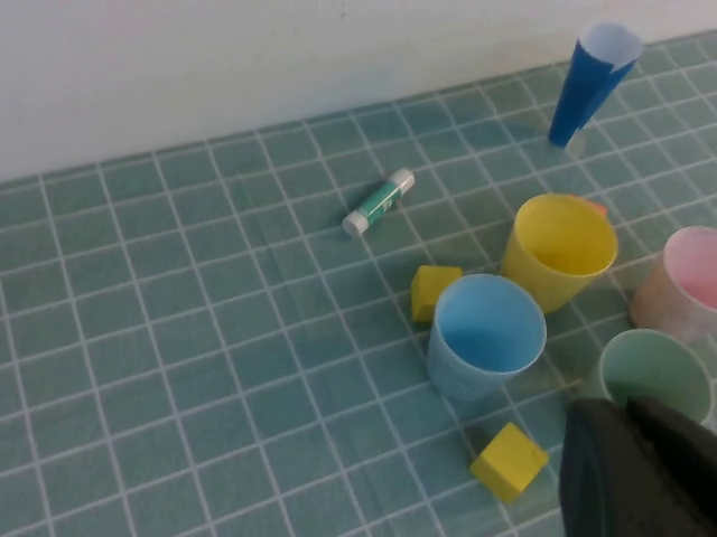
What would you say the width of the dark blue paper cone is? Measure in cm. Round it. Answer: 4 cm.
How much distance separates the camera from the dark blue paper cone? Measure in cm. Round it. Answer: 60 cm.
